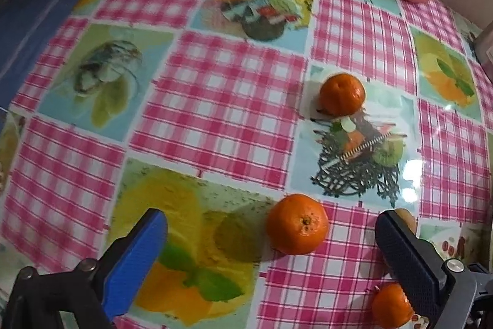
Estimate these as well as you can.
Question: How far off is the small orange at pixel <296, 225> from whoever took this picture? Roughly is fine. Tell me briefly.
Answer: It's 14 cm away.

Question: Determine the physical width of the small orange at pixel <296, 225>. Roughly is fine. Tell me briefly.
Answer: Something like 4 cm.

